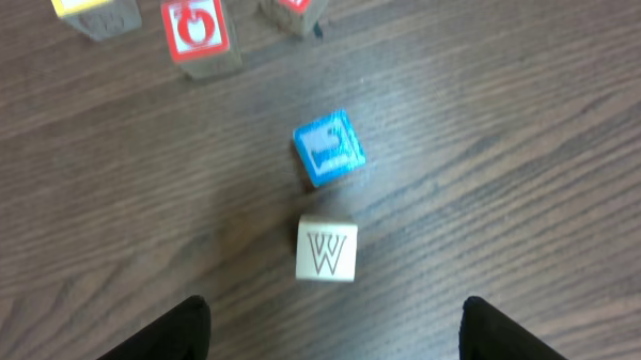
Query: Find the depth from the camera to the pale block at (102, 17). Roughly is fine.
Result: 7 in
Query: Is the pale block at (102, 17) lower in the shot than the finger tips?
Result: no
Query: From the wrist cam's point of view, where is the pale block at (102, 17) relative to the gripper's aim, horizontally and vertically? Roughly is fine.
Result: 5 in to the left, 3 in up
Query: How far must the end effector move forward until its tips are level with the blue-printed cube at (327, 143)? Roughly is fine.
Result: 4 in
